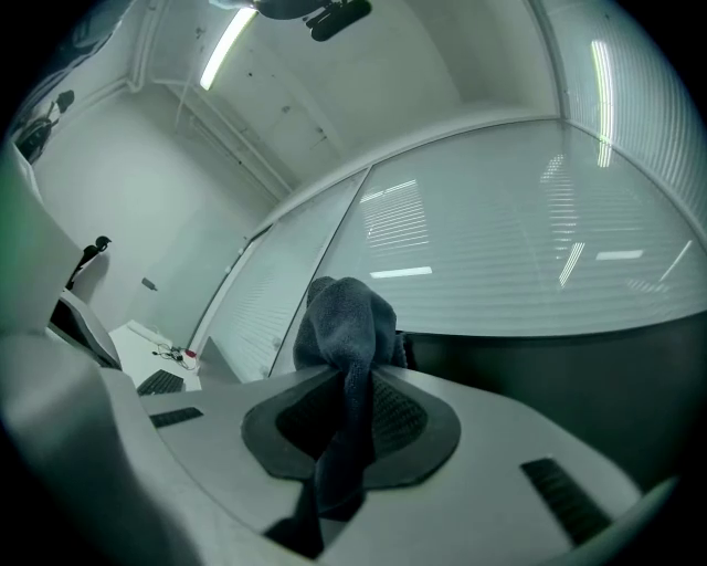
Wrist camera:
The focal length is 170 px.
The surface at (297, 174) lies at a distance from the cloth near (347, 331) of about 131.2 in.
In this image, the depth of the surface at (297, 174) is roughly 102.7 in.
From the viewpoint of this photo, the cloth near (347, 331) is 3.8 in away.
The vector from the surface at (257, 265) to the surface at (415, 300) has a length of 49.3 in.
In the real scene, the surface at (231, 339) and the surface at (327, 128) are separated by 108.0 in, point to point.
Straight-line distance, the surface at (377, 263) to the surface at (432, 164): 24.2 in.
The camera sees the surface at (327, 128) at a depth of 73.8 in.
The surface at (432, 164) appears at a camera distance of 25.9 in.
